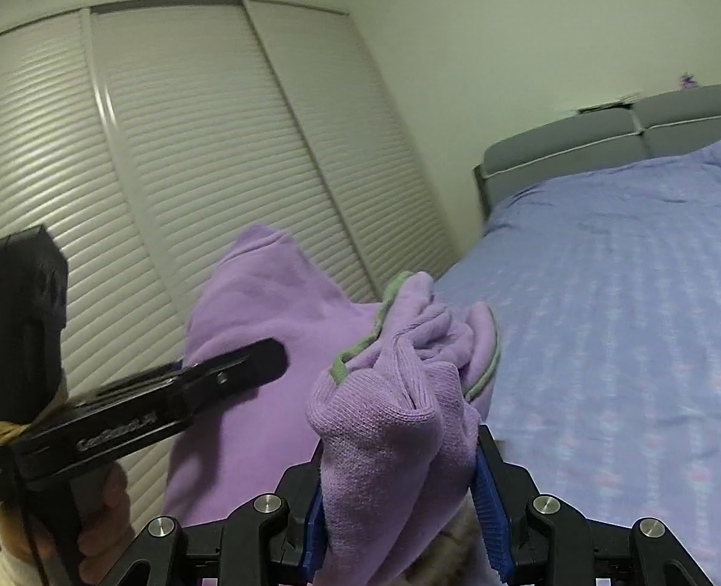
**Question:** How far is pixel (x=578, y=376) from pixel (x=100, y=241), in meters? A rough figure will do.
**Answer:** The vector from pixel (x=578, y=376) to pixel (x=100, y=241) has a length of 1.2 m.

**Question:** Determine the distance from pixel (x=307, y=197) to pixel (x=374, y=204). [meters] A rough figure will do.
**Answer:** The straight-line distance between pixel (x=307, y=197) and pixel (x=374, y=204) is 0.4 m.

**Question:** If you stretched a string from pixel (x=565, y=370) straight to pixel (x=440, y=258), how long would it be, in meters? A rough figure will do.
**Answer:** Going straight from pixel (x=565, y=370) to pixel (x=440, y=258) covers 1.8 m.

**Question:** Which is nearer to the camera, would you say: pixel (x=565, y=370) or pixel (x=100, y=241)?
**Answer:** Of pixel (x=565, y=370) and pixel (x=100, y=241), the one in front from the camera's view is pixel (x=565, y=370).

